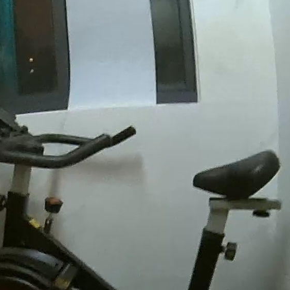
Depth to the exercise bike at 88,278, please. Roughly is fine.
Roughly 107 centimetres
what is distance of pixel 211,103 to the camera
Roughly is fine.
Roughly 126 centimetres
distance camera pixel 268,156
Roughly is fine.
Roughly 93 centimetres
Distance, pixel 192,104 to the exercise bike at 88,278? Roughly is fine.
Roughly 65 centimetres
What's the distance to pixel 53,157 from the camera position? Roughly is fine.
Roughly 83 centimetres
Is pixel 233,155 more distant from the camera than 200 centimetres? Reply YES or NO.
NO
